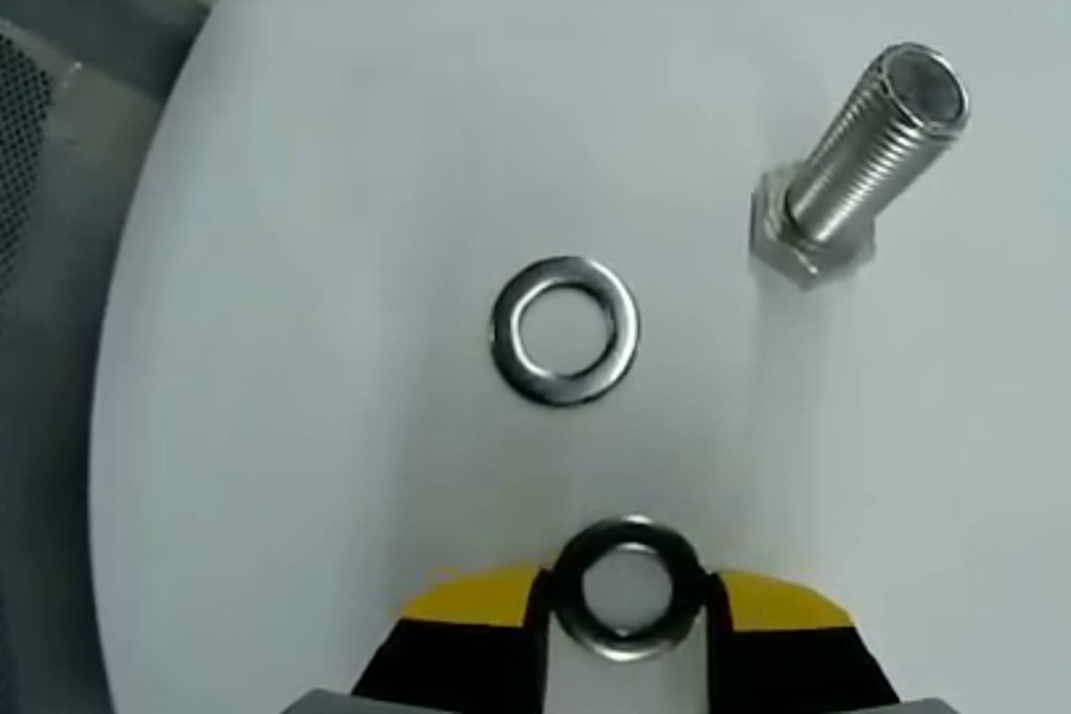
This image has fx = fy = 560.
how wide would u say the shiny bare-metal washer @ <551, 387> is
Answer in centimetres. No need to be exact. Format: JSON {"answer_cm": 3}
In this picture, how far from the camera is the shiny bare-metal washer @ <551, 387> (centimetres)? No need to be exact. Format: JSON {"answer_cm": 13}
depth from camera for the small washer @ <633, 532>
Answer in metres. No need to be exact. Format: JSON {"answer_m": 0.12}
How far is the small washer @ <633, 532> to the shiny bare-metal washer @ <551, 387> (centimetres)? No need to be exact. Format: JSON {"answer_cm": 4}
